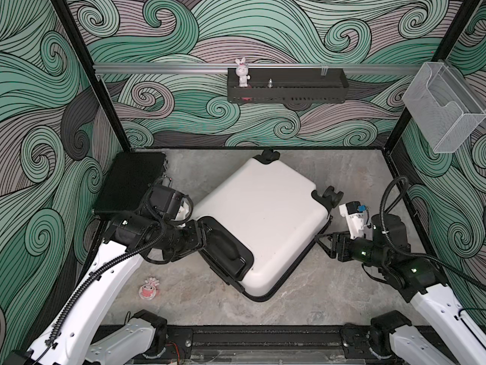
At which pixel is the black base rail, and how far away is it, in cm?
(185, 342), 74.4 cm
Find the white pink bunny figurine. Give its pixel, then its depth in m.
(242, 69), 0.901 m
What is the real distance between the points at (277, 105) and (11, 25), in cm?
85.8
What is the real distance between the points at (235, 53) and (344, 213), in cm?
63.7
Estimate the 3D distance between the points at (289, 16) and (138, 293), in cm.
95.5
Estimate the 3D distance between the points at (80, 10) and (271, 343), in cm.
113.4
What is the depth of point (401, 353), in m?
0.604
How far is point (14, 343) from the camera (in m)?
0.667
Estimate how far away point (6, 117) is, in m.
0.646
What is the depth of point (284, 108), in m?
1.134
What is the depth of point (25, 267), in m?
0.707
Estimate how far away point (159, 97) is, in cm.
108.4
